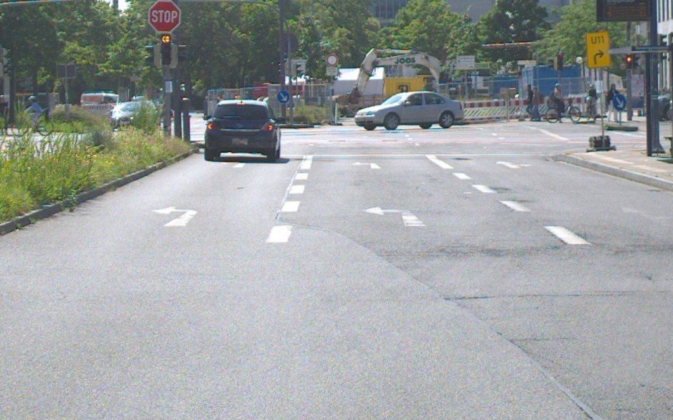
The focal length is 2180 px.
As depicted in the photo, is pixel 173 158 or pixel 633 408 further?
pixel 173 158

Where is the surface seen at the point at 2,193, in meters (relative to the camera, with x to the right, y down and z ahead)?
(-3.77, -0.18, 24.58)

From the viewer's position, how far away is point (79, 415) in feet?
34.0

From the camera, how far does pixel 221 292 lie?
16.9m

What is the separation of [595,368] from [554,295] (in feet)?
13.8

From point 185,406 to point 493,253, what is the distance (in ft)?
35.4

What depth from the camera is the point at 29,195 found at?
2495cm

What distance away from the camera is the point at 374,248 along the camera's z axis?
21670 millimetres

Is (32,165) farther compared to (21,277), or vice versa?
(32,165)

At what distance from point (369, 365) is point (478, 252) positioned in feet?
29.4

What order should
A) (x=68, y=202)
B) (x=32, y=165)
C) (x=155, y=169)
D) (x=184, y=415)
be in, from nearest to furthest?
(x=184, y=415) < (x=32, y=165) < (x=68, y=202) < (x=155, y=169)

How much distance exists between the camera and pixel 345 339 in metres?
13.7

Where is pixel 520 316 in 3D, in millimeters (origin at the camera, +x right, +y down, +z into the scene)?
(1292, 743, 15318)

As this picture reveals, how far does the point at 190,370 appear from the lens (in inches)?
480

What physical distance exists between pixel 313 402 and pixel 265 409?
0.43 m

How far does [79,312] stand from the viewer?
49.8 ft

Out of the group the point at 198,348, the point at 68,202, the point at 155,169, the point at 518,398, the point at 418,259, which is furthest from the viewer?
the point at 155,169

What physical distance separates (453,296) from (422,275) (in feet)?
6.05

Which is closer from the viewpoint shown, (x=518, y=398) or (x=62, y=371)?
(x=518, y=398)

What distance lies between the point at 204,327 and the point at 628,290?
4235mm

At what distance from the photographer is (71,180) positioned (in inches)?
1115

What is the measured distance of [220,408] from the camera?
418 inches

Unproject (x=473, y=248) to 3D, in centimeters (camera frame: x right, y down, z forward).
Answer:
(138, 38, 2186)
